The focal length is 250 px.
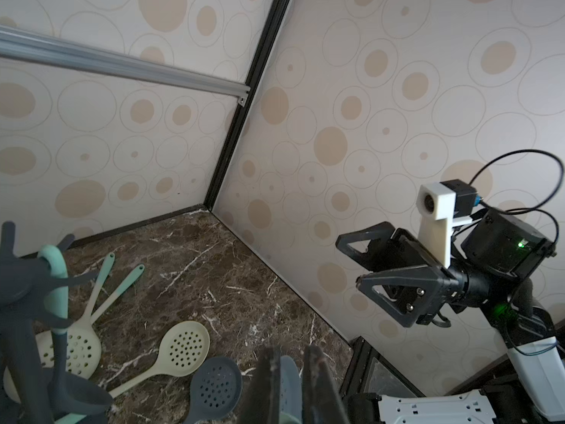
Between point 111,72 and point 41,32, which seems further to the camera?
point 111,72

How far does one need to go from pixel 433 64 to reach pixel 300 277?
69.5 cm

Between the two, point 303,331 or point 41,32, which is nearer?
point 41,32

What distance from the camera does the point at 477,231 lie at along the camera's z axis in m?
0.308

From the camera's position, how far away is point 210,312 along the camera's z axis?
669 mm

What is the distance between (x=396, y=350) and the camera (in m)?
0.789

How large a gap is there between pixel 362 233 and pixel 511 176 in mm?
487

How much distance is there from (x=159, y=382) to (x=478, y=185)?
80.5 cm

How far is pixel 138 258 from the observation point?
695 millimetres

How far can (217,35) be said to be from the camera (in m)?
0.650

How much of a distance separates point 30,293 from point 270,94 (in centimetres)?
76.7

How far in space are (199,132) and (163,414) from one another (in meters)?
0.667

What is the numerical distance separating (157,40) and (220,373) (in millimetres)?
674

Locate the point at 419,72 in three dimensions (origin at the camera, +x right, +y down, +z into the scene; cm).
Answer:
(32.8, -31.0, 59.9)

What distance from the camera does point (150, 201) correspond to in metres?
0.815

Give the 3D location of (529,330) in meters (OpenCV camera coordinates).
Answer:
(0.309, 0.139, 0.308)

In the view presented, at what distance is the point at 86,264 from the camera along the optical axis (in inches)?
24.49

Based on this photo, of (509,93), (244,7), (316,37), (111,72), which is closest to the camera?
(111,72)

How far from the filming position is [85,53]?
1.465 ft

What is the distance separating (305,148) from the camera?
795 millimetres

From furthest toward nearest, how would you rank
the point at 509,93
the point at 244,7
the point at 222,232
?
the point at 222,232
the point at 244,7
the point at 509,93

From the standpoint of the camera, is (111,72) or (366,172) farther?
(366,172)

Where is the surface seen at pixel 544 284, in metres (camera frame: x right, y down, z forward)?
(0.604, 0.157, 0.567)
